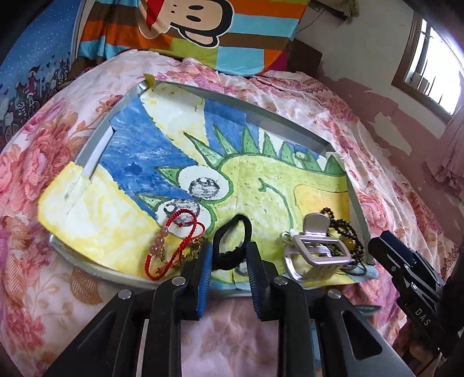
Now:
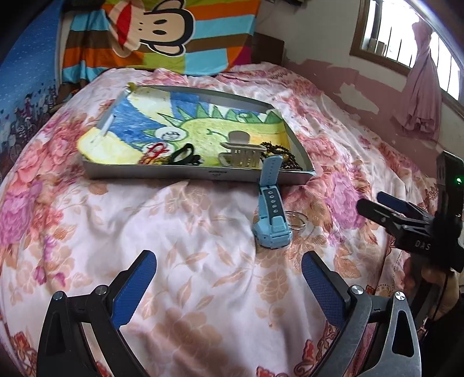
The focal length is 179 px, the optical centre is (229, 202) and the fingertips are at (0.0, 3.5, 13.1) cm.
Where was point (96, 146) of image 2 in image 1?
[74, 206]
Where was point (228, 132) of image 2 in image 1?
[285, 187]
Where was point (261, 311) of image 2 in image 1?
out of view
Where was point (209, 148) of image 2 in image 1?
[264, 221]
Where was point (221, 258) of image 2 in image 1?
out of view
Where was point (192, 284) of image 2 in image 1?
out of view
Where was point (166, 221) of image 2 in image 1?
[205, 368]
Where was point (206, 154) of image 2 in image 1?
[259, 233]
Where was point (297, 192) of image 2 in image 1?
[351, 289]
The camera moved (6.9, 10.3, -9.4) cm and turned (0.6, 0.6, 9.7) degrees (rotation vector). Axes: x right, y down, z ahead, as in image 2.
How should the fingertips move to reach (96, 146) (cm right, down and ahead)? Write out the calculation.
Same point in image 1: (74, 206)
Lens distortion: too large to triangulate
Estimated depth ≈ 19.1 cm
Right of the camera ≈ -18.7 cm
Down from the camera ≈ -7.8 cm
From the fingertips = (right, down, depth) - fingertips = (-18.7, -7.8, 19.1) - (0.0, 3.5, 13.1) = (-18.7, -11.3, 6.0) cm
Between the fingers? no
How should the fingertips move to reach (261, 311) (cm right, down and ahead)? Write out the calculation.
Same point in image 1: out of view, so can't triangulate
Estimated depth ≈ 13.4 cm
Right of the camera ≈ 2.9 cm
Down from the camera ≈ 9.6 cm
From the fingertips = (right, down, depth) - fingertips = (2.9, 9.6, 13.4) - (0.0, 3.5, 13.1) = (2.9, 6.1, 0.3) cm
Between the fingers? no
